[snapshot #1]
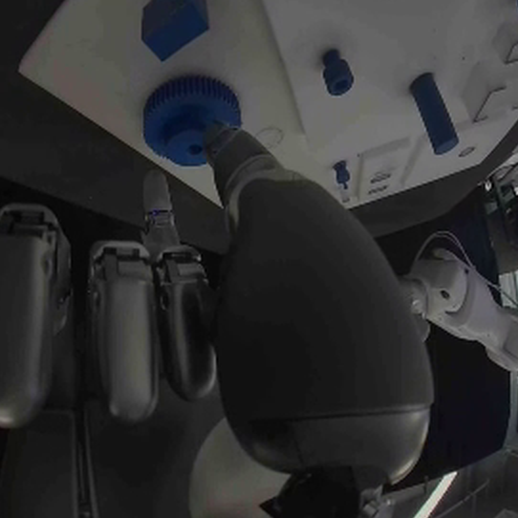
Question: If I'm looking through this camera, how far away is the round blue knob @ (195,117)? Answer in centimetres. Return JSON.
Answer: {"answer_cm": 12.4}

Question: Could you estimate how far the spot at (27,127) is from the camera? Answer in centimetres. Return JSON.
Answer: {"answer_cm": 11.1}

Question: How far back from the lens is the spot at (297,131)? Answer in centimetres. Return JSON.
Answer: {"answer_cm": 18.3}

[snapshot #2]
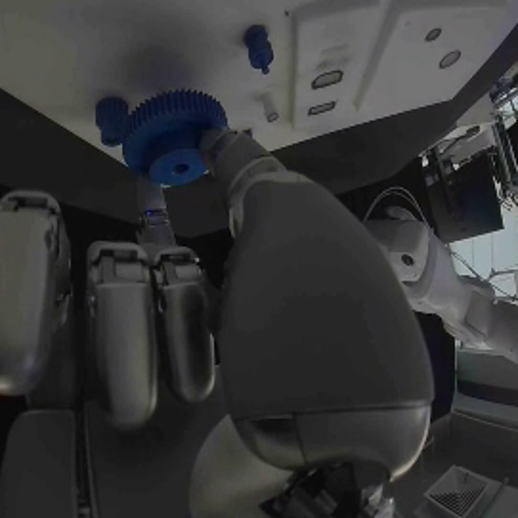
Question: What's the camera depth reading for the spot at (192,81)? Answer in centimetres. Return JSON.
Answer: {"answer_cm": 14.1}

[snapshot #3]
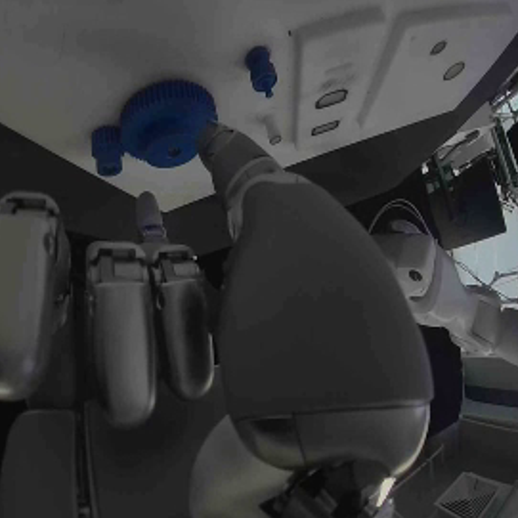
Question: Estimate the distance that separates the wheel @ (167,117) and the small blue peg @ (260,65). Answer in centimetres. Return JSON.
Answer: {"answer_cm": 5.4}

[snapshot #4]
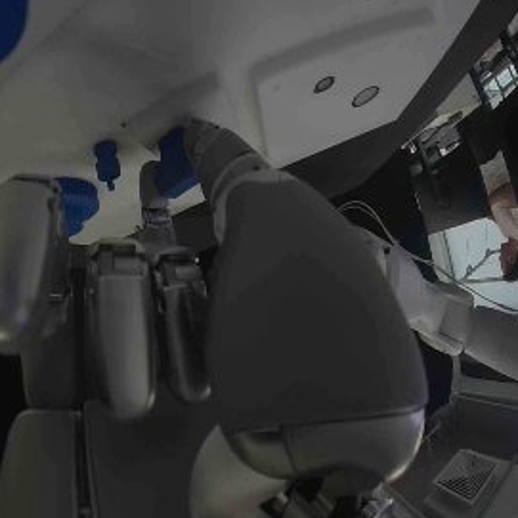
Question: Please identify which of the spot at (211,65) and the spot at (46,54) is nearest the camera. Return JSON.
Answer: {"answer": "spot at (46,54)"}

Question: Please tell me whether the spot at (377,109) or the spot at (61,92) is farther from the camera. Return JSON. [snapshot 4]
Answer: {"answer": "spot at (377,109)"}

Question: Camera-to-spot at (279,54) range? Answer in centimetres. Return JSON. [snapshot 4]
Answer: {"answer_cm": 11.1}

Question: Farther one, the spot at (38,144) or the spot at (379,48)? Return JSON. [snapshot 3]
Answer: {"answer": "spot at (379,48)"}

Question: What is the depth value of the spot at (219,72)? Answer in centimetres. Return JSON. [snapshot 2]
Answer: {"answer_cm": 14.1}

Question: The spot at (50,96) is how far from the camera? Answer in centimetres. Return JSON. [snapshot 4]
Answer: {"answer_cm": 7.2}

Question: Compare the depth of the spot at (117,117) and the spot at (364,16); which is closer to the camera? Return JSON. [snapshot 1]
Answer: {"answer": "spot at (364,16)"}

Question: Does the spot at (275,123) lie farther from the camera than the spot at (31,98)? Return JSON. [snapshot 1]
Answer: {"answer": true}

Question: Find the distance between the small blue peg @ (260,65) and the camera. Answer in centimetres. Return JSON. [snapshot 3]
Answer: {"answer_cm": 11.5}

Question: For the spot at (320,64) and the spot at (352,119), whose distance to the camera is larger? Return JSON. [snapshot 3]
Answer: {"answer": "spot at (352,119)"}

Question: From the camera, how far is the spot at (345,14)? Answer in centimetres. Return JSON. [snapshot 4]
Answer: {"answer_cm": 9.7}

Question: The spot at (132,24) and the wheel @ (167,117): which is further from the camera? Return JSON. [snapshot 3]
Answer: {"answer": "wheel @ (167,117)"}

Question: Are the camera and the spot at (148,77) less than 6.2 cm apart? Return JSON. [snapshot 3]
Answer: {"answer": false}

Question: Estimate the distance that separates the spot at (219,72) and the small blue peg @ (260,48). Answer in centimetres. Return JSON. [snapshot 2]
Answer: {"answer_cm": 3.6}

